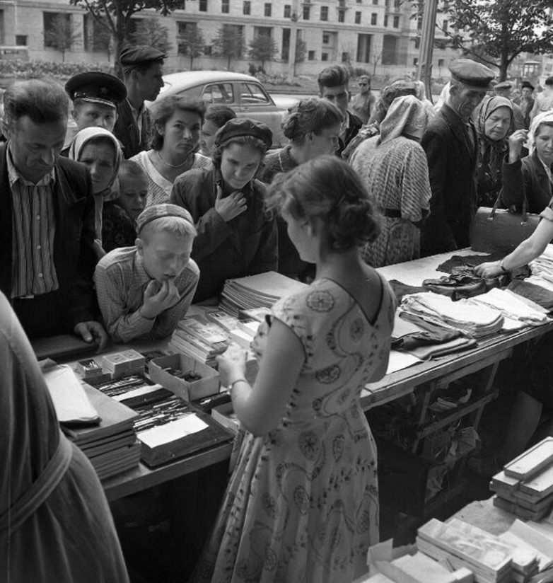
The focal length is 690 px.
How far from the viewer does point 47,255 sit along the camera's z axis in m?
2.40

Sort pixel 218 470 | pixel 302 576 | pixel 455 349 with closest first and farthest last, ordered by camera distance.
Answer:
pixel 302 576, pixel 218 470, pixel 455 349

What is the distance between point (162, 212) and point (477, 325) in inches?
59.4

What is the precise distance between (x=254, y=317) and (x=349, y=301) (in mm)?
1100

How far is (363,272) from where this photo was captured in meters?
1.74

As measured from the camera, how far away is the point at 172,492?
8.34ft

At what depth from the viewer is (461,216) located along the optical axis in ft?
15.0

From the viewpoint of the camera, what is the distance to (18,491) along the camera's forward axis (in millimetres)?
999

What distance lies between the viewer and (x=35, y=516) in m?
1.03

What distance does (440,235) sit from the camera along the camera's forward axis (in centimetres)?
452

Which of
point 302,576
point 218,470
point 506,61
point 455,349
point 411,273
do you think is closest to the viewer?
point 302,576

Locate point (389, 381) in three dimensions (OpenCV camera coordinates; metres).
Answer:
(0.42, 0.33, 2.54)

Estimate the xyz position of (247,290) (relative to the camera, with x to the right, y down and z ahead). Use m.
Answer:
(-0.12, 0.00, 2.92)

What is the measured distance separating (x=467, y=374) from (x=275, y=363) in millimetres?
1874

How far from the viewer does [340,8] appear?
4.98 meters

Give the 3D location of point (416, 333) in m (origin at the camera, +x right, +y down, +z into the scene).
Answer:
(0.59, 0.18, 2.92)

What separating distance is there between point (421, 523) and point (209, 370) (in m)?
1.32

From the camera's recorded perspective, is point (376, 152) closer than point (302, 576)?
No

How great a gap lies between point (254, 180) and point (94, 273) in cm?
93

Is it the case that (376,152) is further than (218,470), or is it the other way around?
(376,152)

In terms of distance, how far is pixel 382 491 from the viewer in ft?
9.37

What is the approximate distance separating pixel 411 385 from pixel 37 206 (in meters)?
1.51

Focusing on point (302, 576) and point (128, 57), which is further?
point (128, 57)
